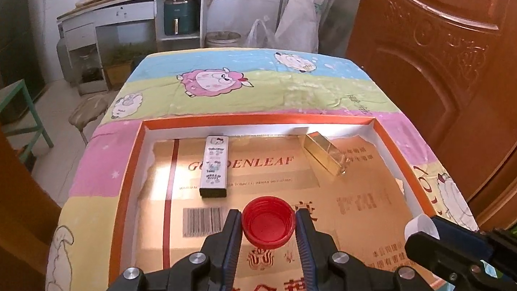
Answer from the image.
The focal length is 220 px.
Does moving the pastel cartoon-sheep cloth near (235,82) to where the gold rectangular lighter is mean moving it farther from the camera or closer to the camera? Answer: closer
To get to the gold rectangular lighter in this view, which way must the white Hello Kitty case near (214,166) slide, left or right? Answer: right
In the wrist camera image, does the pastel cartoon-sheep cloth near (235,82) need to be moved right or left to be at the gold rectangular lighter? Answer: right
